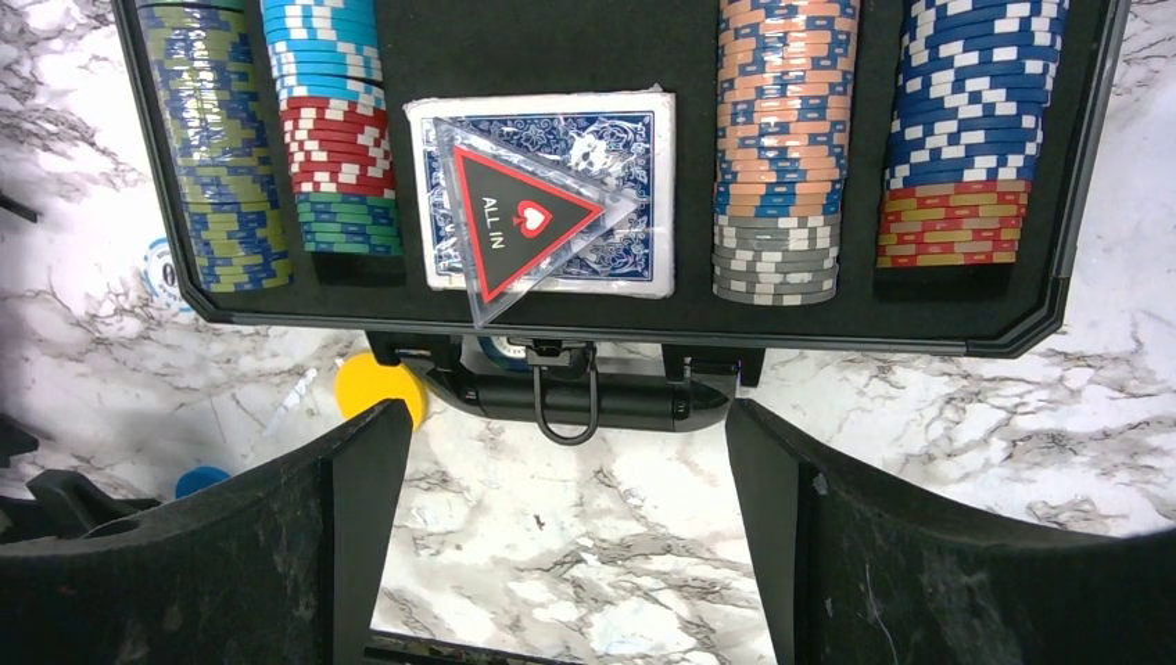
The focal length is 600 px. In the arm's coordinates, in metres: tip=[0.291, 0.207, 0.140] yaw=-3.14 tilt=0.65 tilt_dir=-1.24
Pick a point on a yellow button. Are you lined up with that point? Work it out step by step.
Yellow button: pixel (369, 381)
Spot straight below the gripper: (625, 336)
Offset right in the picture: about -0.142 m
Offset up in the picture: about -0.045 m
Picture right, in the arm's axes = (cos(yaw), sin(yaw)) = (cos(-3.14), sin(-3.14)) = (-1.000, -0.002)
Picture up, in the arm's axes = (-sin(yaw), cos(yaw)) = (0.002, -1.000)
Move = offset right * picture right + offset up * picture up = -0.142 * (-1.000, -0.002) + (-0.045) * (0.002, -1.000) = (0.142, 0.045) m
Goal = tip + move = (0.291, 0.207) + (0.142, 0.045) = (0.433, 0.252) m
Distance to move = sqrt(0.142^2 + 0.045^2) = 0.149 m
Lined up (within 0.02 m)? 0.149 >= 0.02, so no
